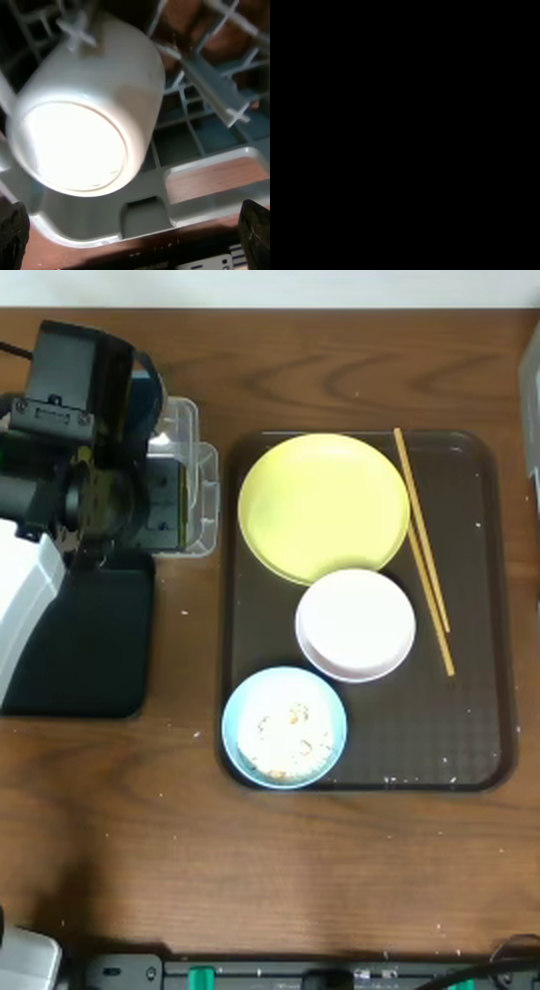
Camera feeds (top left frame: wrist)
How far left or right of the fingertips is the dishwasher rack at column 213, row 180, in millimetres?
90 mm right.
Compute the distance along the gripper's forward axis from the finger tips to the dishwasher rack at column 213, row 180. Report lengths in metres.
0.143 m.
